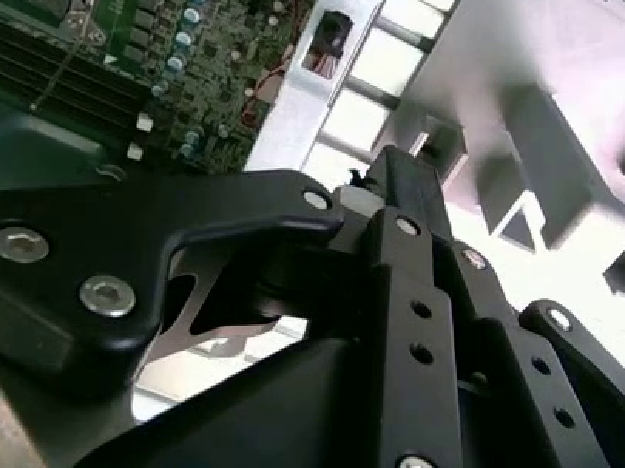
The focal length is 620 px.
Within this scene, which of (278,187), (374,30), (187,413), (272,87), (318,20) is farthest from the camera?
(374,30)

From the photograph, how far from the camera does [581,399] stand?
4.01 inches

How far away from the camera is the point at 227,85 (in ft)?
1.146

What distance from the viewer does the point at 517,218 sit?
0.385 m

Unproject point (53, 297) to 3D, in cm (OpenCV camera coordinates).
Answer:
(-2.9, 0.7, 7.2)

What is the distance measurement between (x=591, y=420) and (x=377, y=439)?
5.3cm

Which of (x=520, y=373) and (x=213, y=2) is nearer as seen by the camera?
(x=520, y=373)

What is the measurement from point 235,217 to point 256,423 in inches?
1.50

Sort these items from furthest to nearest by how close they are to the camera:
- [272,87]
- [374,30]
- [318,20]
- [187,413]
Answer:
[374,30] → [272,87] → [318,20] → [187,413]

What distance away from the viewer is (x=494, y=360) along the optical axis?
95 millimetres

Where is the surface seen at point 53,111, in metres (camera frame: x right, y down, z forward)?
(-0.152, -0.072, 0.369)

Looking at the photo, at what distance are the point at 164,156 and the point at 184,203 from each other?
0.287 meters

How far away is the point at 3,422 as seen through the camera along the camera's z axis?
7.1 centimetres

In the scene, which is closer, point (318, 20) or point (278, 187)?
point (278, 187)

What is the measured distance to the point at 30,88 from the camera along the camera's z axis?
361 mm

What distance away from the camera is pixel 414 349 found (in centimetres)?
8.4

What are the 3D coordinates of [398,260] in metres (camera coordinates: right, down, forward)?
(0.015, 0.005, 0.105)

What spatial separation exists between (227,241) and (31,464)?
41 millimetres

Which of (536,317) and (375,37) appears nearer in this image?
(536,317)

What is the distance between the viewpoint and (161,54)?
1.128 feet

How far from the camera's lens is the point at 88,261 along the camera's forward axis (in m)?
0.079

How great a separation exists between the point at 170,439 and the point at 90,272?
0.96 inches

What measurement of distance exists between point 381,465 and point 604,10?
1.087ft
